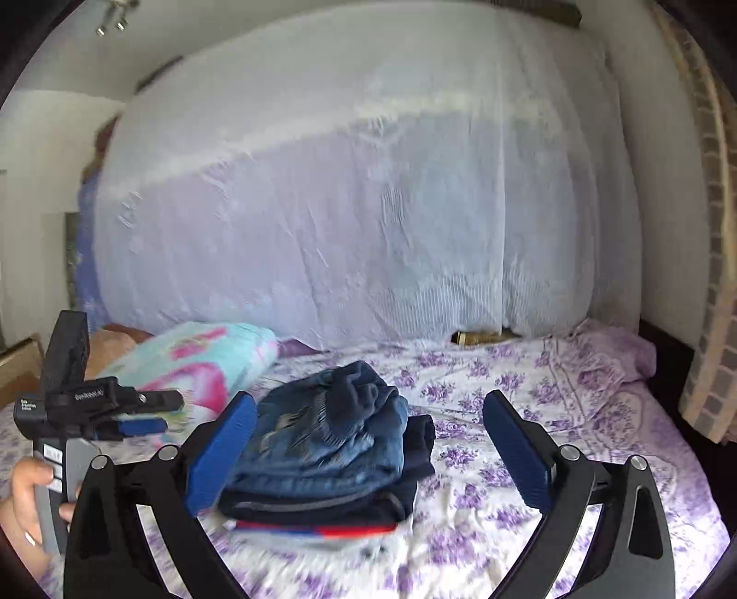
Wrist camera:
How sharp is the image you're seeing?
Somewhat soft and slightly blurry.
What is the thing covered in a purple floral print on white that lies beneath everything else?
It is a bed covered with a floral sheet.
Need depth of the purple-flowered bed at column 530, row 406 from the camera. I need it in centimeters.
48.1 centimetres.
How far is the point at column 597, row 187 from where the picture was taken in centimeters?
47.1 centimetres.
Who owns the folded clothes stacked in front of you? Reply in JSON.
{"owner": null, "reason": "The photo can't show who owns the clothes."}
